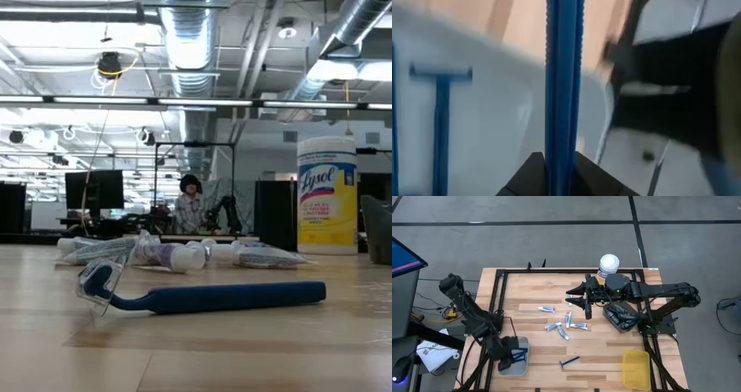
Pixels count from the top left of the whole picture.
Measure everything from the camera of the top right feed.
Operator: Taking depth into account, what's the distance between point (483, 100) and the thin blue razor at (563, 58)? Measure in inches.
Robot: 5.9 in.
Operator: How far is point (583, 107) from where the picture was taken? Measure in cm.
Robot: 19.7 cm.
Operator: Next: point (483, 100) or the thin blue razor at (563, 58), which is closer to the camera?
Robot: The thin blue razor at (563, 58).
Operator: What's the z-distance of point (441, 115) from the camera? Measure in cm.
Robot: 18.6 cm.
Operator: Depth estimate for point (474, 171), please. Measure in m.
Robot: 0.202 m.
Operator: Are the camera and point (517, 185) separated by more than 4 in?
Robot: No.
